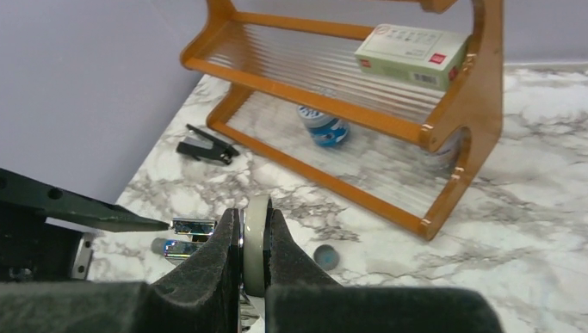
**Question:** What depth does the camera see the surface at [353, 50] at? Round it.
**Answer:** ~50 centimeters

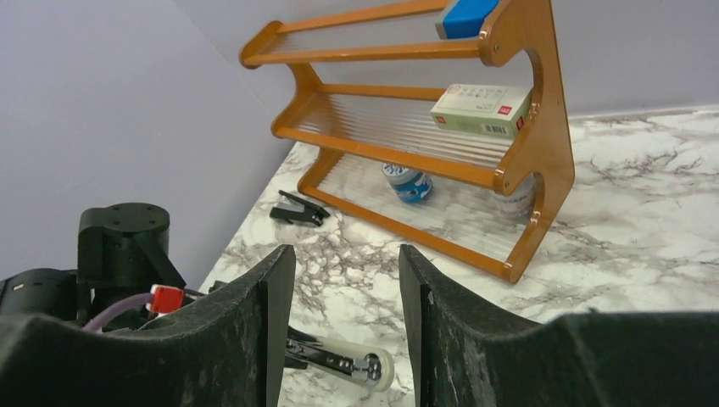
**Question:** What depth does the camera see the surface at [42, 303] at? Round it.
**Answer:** ~30 centimeters

